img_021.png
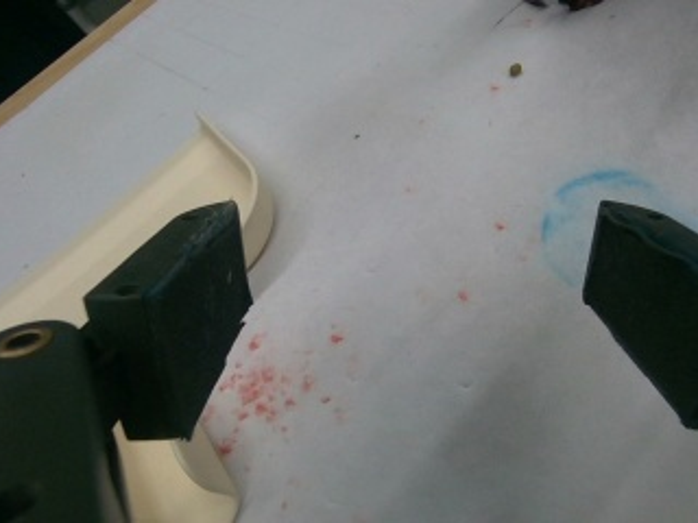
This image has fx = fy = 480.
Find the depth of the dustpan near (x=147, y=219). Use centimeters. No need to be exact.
roughly 24 centimeters
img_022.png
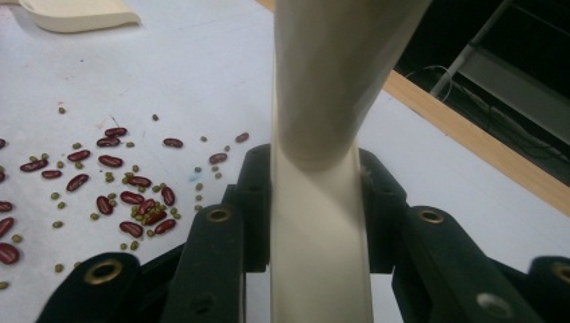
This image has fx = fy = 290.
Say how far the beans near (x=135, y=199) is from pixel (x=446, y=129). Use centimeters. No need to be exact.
roughly 37 centimeters
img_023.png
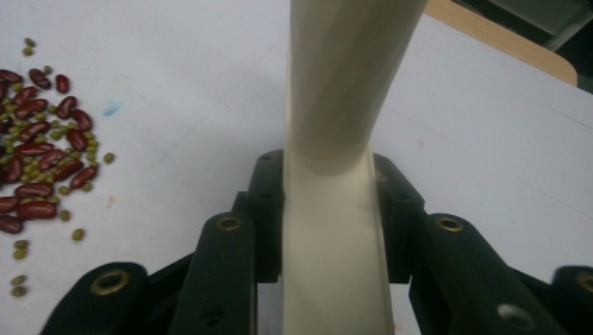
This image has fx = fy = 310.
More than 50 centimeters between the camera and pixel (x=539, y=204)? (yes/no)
no
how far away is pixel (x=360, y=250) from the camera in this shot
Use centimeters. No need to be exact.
roughly 8 centimeters
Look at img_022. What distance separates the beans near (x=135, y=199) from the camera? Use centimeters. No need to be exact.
roughly 21 centimeters
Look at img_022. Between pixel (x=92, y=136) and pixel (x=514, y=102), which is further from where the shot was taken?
pixel (x=514, y=102)
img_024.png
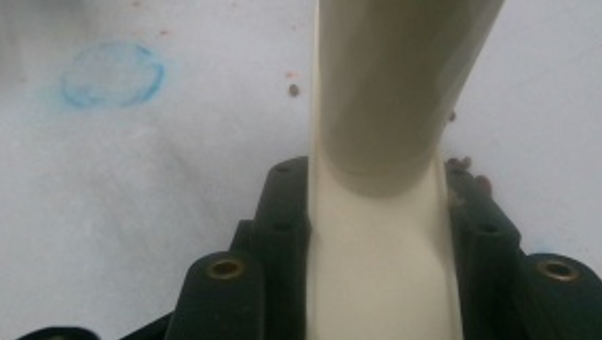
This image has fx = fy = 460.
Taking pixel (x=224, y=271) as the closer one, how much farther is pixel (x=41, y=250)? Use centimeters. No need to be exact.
roughly 11 centimeters
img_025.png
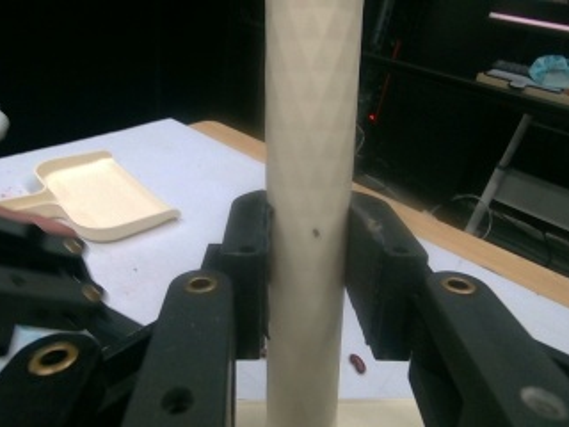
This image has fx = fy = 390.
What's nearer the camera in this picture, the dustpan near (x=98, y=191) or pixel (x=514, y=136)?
the dustpan near (x=98, y=191)
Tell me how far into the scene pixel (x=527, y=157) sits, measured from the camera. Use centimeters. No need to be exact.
roughly 151 centimeters
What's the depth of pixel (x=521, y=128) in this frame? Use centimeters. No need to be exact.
roughly 145 centimeters
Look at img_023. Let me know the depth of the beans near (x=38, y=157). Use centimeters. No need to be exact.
roughly 16 centimeters
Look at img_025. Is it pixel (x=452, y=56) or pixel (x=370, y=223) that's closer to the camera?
pixel (x=370, y=223)
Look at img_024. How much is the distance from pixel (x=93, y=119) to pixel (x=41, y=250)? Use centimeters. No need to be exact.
roughly 6 centimeters
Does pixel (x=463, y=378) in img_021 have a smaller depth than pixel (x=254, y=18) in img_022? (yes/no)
yes
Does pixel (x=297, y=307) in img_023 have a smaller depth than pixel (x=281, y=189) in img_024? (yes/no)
yes
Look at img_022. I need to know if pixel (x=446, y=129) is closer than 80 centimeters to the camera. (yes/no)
yes
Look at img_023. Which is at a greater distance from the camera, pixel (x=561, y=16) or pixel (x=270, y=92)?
pixel (x=561, y=16)
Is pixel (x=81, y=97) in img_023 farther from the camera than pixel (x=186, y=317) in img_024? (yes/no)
yes
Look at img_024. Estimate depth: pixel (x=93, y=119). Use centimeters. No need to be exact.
roughly 22 centimeters
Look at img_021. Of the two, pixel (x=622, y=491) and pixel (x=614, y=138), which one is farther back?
pixel (x=614, y=138)
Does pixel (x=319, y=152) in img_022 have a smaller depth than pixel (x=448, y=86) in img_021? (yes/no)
yes
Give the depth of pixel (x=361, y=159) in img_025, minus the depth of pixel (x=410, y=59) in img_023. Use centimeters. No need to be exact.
186 centimeters
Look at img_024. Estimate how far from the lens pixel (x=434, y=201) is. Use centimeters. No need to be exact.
roughly 9 centimeters
